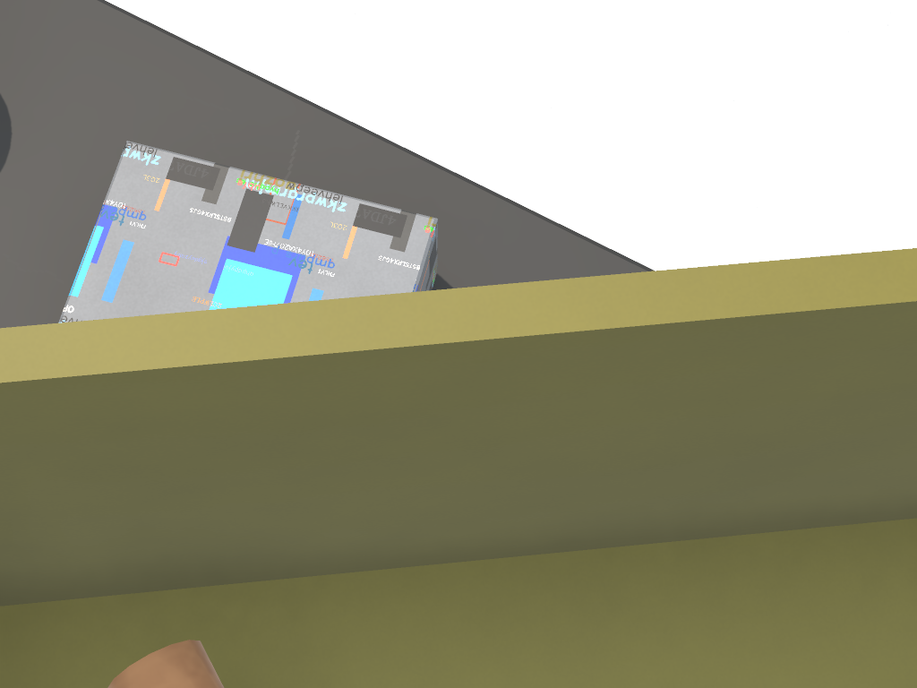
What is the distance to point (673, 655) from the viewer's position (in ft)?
1.411

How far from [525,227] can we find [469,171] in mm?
930

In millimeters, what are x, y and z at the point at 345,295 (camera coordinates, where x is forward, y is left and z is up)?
(426, 29, 12)

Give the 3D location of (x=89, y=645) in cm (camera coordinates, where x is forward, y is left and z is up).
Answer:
(42.8, 9.5, -7.7)

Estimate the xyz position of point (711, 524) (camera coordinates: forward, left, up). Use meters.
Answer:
(0.426, -0.065, -0.046)

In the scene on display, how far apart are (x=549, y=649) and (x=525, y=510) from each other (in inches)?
2.16

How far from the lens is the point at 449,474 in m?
0.357

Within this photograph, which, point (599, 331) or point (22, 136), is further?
point (22, 136)

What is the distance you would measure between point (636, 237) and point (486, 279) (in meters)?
0.924

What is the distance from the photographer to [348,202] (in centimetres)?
43.5

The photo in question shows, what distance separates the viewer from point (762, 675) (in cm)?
42.9

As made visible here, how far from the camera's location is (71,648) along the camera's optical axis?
1.403 ft

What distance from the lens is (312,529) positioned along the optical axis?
0.390 meters

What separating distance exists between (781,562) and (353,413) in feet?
0.562

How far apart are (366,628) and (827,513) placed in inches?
4.82

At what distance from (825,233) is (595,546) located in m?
0.996

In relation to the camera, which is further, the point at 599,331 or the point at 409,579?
the point at 409,579

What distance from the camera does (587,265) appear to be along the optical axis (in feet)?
1.544

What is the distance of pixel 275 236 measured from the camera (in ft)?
1.414

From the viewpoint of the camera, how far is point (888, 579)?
1.437ft

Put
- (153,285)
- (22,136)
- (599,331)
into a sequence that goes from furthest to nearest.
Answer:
(22,136)
(153,285)
(599,331)

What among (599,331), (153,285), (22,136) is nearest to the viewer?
(599,331)
